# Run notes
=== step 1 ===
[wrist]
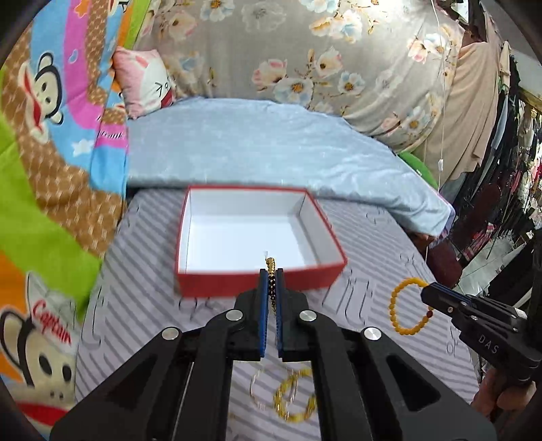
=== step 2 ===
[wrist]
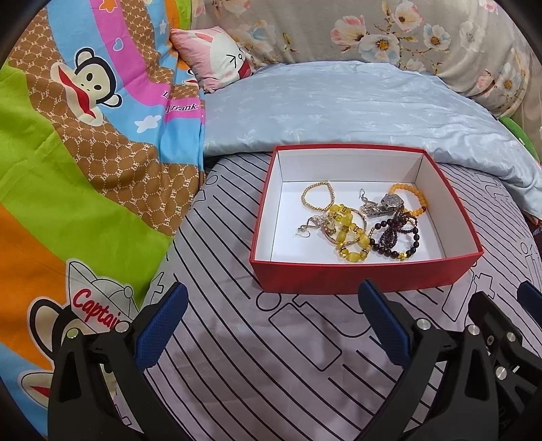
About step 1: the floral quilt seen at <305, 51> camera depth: 81.2 centimeters.
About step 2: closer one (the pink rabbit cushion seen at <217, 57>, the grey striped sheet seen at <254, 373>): The grey striped sheet.
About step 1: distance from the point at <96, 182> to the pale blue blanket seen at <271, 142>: 51.9 centimeters.
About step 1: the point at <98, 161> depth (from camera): 34.1 centimeters.
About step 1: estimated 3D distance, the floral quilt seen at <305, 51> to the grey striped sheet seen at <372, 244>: 101.5 centimeters.
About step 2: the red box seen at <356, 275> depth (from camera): 15.5 centimeters.
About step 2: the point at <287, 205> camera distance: 28.7 centimeters.
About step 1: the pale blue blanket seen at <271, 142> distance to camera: 64.2 centimeters.
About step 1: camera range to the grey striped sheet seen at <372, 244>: 41.5 centimeters.
